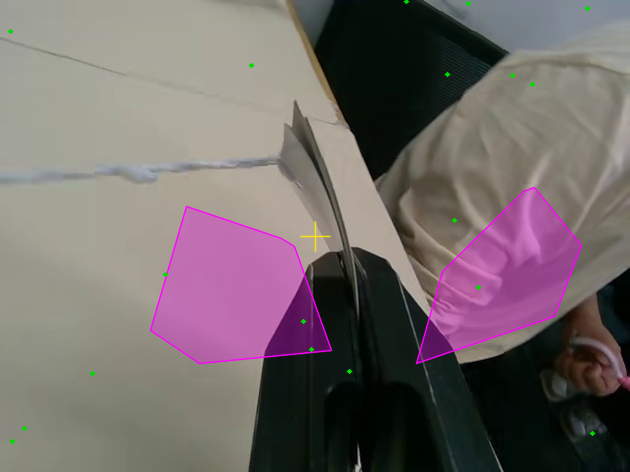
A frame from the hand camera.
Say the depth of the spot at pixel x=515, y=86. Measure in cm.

43.1 cm

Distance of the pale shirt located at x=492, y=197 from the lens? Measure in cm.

41.4 cm

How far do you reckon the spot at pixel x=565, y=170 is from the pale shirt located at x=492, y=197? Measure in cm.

7.2 cm

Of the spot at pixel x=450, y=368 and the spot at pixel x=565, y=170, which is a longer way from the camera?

the spot at pixel x=565, y=170

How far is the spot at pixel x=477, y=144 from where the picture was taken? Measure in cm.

43.0 cm

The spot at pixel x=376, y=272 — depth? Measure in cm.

7.7 cm

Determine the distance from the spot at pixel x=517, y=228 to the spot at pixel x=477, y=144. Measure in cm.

10.2 cm

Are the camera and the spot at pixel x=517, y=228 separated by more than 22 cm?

yes

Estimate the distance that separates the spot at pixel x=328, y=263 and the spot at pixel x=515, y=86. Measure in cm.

45.1 cm

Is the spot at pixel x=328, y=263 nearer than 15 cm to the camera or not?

yes

